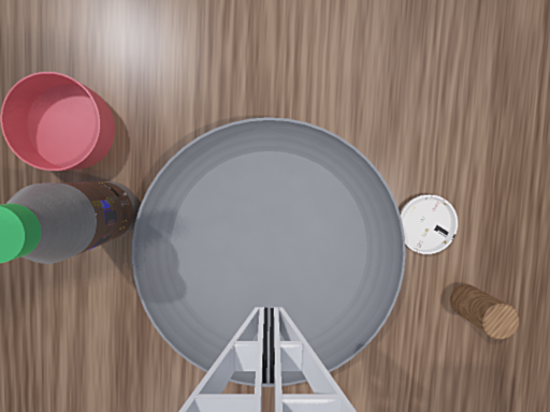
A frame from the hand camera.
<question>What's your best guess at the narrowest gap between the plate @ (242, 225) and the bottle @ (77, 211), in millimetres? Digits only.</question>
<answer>8</answer>
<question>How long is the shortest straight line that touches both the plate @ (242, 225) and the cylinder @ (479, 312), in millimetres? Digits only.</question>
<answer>62</answer>
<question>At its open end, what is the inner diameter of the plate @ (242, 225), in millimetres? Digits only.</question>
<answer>222</answer>
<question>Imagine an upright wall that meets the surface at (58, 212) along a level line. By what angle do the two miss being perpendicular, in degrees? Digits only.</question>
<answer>65</answer>
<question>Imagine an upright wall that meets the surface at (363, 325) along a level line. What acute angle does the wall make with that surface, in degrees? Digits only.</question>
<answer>40</answer>
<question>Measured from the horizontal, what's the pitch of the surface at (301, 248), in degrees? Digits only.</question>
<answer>0</answer>
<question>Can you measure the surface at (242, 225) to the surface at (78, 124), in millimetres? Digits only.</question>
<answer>166</answer>
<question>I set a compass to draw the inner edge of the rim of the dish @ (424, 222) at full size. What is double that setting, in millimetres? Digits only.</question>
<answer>50</answer>
